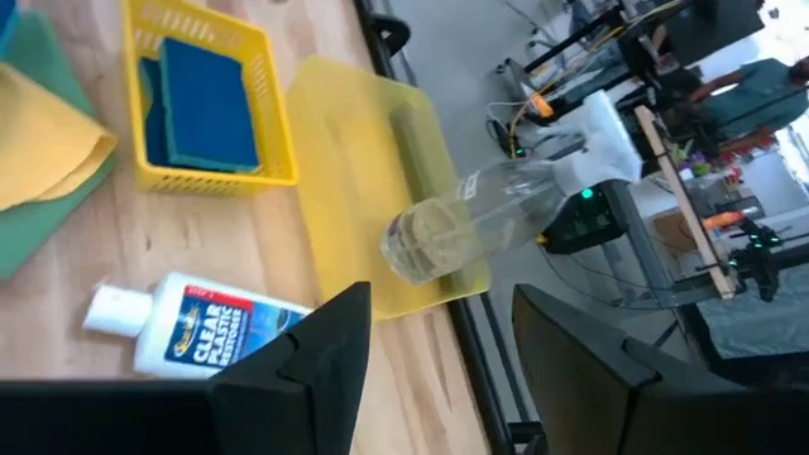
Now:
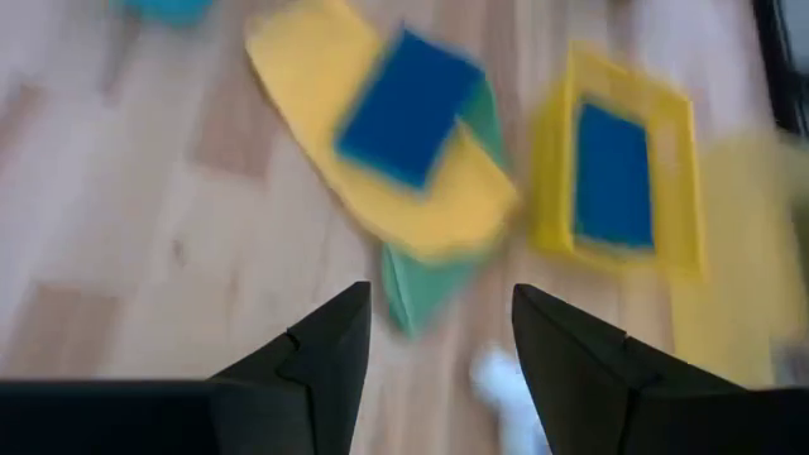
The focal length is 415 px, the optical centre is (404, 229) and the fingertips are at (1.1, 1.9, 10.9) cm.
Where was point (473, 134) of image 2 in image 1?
[25, 74]
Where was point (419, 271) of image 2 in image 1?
out of view
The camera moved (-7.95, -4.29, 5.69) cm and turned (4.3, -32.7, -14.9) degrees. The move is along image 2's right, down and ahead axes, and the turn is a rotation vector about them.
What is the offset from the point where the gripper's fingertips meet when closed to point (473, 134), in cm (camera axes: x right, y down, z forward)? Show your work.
In image 1: (25, 74)
Lens distortion: small
Corrected for the turn = (25, 74) rotated by (-4.3, 32.7, 14.9) degrees = (368, 98)
Parallax in x = 368 − 473 = -105 px
Pixels from centre = 368 − 404 = -36 px
Depth = (focal length × move right − pixels from centre × move ahead) ÷ parallax = (415 × (-7.95) − (-36) × 5.69) ÷ (-105) = (-3299.25 − (-204.84)) ÷ (-105) = -3094.41 ÷ (-105) = 29.5 cm
Right of the camera = (x − centre x) × depth ÷ focal length = (473 − 404) × 29.5 ÷ 415 = 4.9 cm
Down from the camera = (y − centre y) × depth ÷ focal length = (134 − 229) × 29.5 ÷ 415 = -6.8 cm
From the fingertips = (right, down, depth) − fingertips = (4.9, -6.8, 29.5) − (1.1, 1.9, 10.9) = (3.8, -8.7, 18.6) cm
Is that point where the fingertips would close? no
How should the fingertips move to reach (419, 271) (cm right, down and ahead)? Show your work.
In image 1: out of view, so can't triangulate
Depth ≈ 24.3 cm
Right of the camera = (x − centre x) × depth ÷ focal length = (419 − 404) × 24.3 ÷ 415 = 0.9 cm
Down from the camera = (y − centre y) × depth ÷ focal length = (271 − 229) × 24.3 ÷ 415 = 2.5 cm
From the fingertips = (right, down, depth) − fingertips = (0.9, 2.5, 24.3) − (1.1, 1.9, 10.9) = (-0.2, 0.6, 13.4) cm
Is that point where the fingertips would close? no
